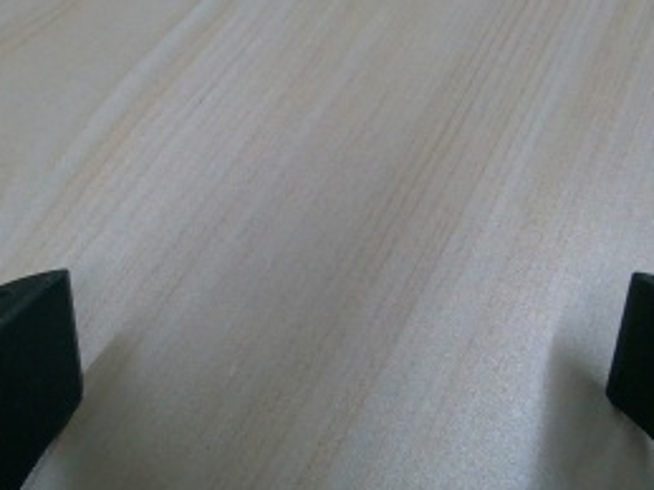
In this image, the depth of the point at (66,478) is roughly 3 in.
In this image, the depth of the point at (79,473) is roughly 3 in.
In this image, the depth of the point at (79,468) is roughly 3 in.
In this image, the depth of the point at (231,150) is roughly 5 in.
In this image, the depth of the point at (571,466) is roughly 4 in.
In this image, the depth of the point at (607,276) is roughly 4 in.
